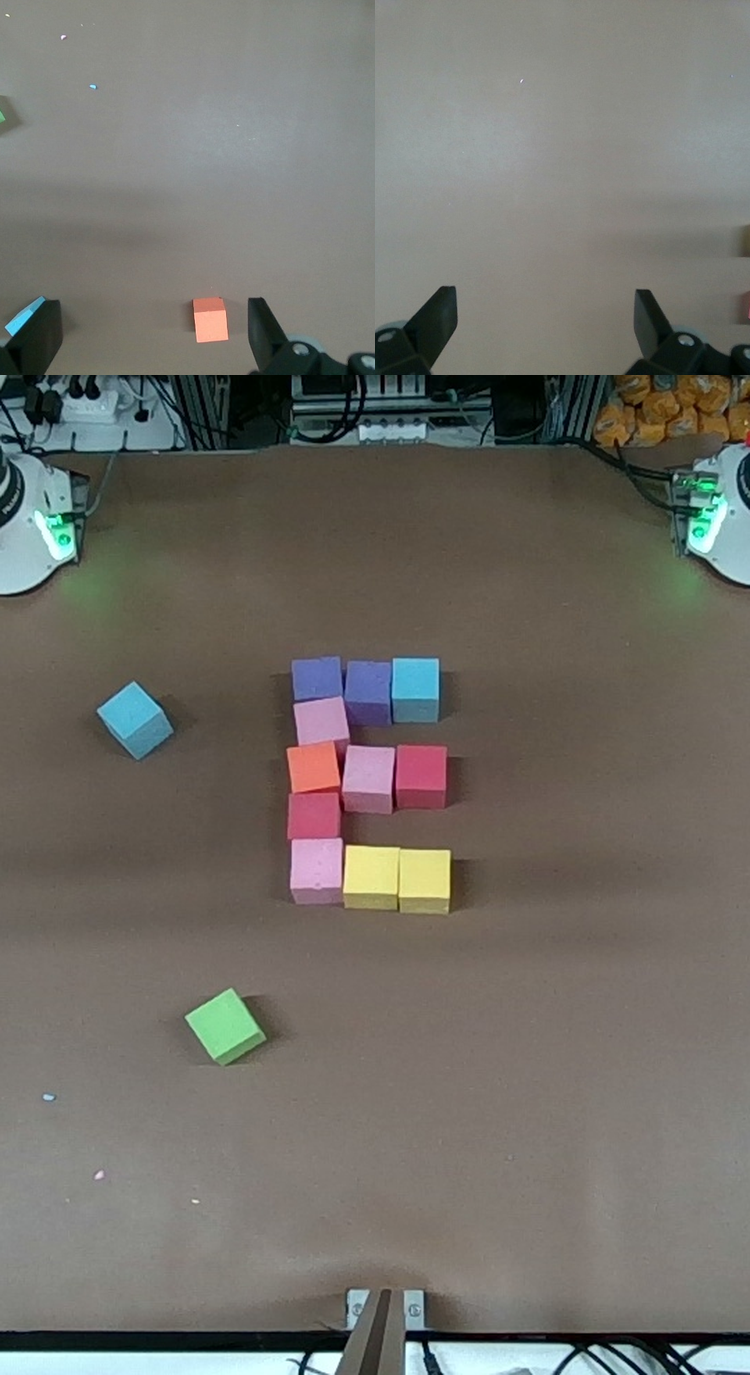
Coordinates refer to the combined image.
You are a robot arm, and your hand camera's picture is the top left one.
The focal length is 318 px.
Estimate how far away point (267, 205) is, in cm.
62.9
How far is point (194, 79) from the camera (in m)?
0.607
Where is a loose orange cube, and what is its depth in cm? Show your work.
Pixel: (211, 319)
Endpoints: (194, 320), (227, 318)
Size in pixels = sqrt((227 - 194)^2 + (320 - 318)^2) = 33 px
Physical size: about 6.1 cm
Depth = focal length * physical size / size in pixels = 318 * 6.1 / 33 = 58.8 cm
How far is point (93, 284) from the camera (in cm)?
64.4
